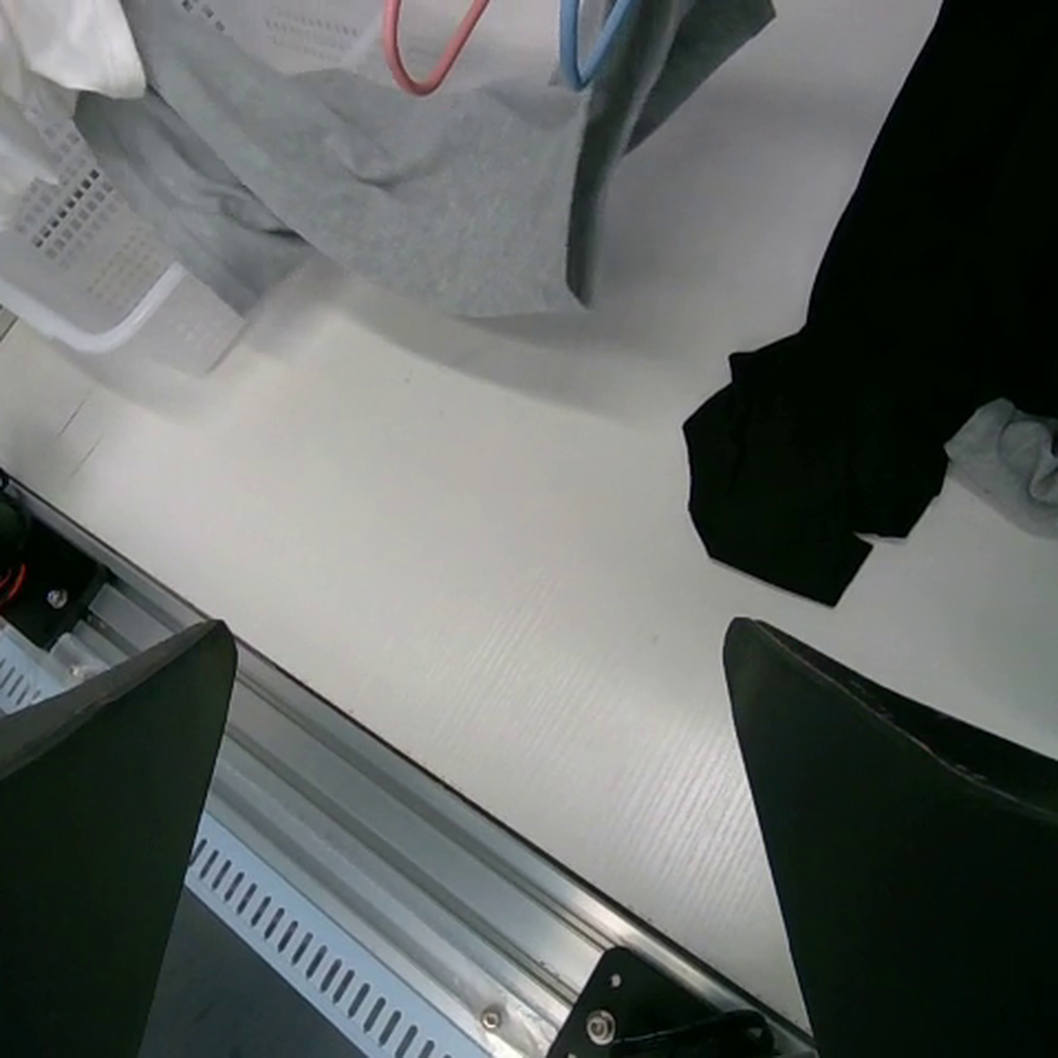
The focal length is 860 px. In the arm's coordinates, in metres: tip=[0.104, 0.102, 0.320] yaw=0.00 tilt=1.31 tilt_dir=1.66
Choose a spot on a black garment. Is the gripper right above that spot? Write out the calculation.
Black garment: pixel (909, 274)
Going straight down, the gripper lands at: (683, 819)
Offset right in the image ≈ 0.148 m
Offset up in the image ≈ 0.263 m
Image right, in the arm's axes = (cos(yaw), sin(yaw)) = (cos(0.00), sin(0.00)) = (1.000, 0.000)
Image up, in the arm's axes = (-sin(yaw), cos(yaw)) = (0.000, 1.000)
Move = offset right · image right + offset up · image up = 0.148 · (1.000, 0.000) + 0.263 · (0.000, 1.000) = (0.148, 0.263) m
Target = tip + move = (0.104, 0.102) + (0.148, 0.263) = (0.252, 0.365) m
Distance to move = √(0.148² + 0.263²) = 0.302 m
Lined up (within 0.02 m)? 0.302 ≥ 0.02, so no
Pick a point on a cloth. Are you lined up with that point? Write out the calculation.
Cloth: pixel (1050, 474)
Going straight down, the gripper lands at: (683, 819)
Offset right in the image ≈ 0.188 m
Offset up in the image ≈ 0.144 m
Image right, in the arm's axes = (cos(yaw), sin(yaw)) = (cos(0.00), sin(0.00)) = (1.000, 0.000)
Image up, in the arm's axes = (-sin(yaw), cos(yaw)) = (0.000, 1.000)
Move = offset right · image right + offset up · image up = 0.188 · (1.000, 0.000) + 0.144 · (0.000, 1.000) = (0.188, 0.144) m
Target = tip + move = (0.104, 0.102) + (0.188, 0.144) = (0.292, 0.246) m
Distance to move = √(0.188² + 0.144²) = 0.237 m
Lined up (within 0.02 m)? 0.237 ≥ 0.02, so no
